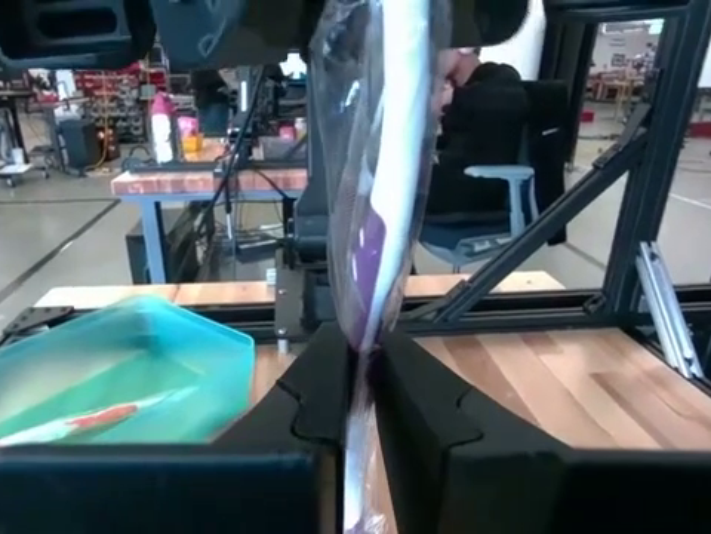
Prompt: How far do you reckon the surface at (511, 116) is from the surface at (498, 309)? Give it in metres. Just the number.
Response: 1.472

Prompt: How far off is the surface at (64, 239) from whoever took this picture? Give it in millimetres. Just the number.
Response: 3477

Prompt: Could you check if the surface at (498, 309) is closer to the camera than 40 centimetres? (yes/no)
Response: no

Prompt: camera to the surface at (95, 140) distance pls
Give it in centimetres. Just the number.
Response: 537.2

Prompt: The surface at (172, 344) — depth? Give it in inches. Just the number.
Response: 20.5

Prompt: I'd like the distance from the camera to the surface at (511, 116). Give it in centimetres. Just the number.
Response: 190.3

